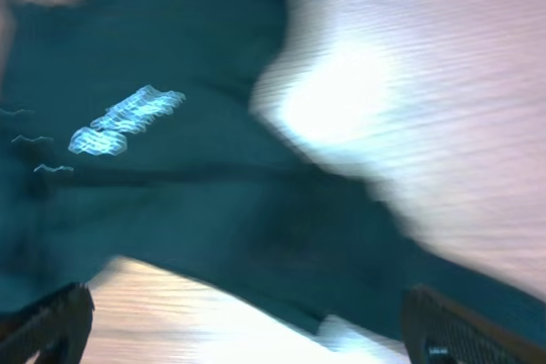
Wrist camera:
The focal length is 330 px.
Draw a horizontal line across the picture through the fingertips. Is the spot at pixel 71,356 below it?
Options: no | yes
yes

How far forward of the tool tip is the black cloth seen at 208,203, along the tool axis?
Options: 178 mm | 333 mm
178 mm

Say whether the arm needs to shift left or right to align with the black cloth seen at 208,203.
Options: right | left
left

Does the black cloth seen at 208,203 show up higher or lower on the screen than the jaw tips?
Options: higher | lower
higher

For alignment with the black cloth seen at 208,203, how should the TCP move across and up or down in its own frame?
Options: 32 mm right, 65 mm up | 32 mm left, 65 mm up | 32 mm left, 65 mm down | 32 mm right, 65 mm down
32 mm left, 65 mm down

